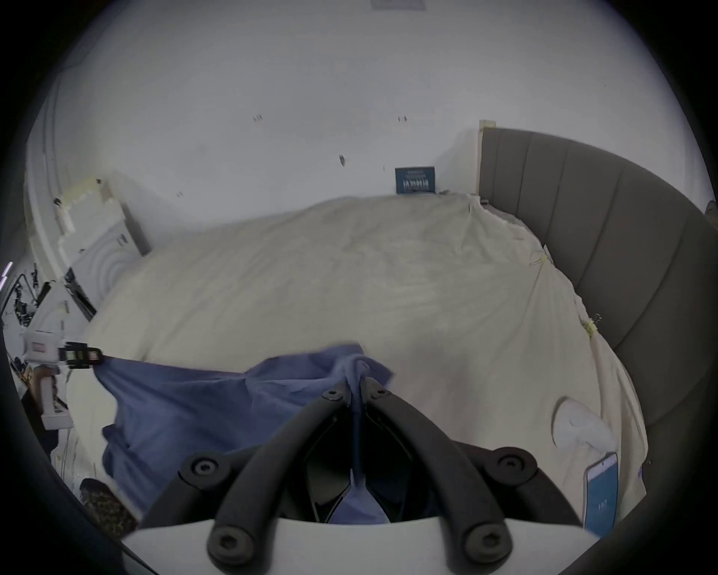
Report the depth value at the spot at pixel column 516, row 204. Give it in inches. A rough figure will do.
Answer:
19 in
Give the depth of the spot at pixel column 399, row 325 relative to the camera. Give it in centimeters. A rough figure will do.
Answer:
33 cm
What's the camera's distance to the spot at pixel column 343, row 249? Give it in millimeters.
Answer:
533 mm
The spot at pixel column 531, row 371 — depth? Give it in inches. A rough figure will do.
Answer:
9 in
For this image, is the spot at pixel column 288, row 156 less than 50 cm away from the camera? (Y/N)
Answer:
N
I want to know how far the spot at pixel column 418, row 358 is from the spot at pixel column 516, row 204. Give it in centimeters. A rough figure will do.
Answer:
57 cm
